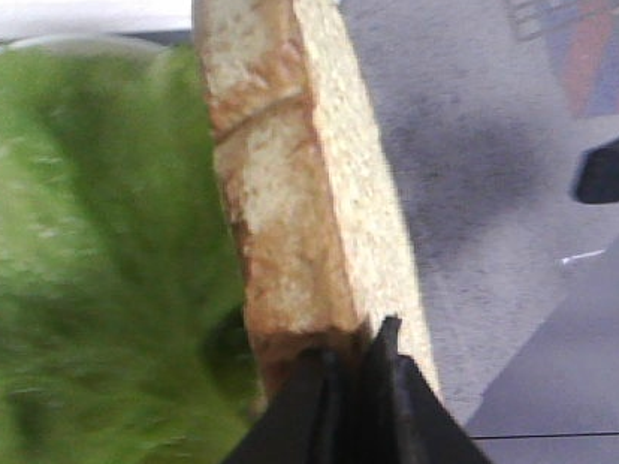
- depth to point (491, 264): 40.3 centimeters
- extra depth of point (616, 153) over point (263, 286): 11.4 centimeters
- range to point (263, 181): 11.8 centimeters
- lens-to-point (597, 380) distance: 105.1 centimeters
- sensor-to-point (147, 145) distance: 17.7 centimeters
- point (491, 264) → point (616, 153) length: 17.7 centimeters
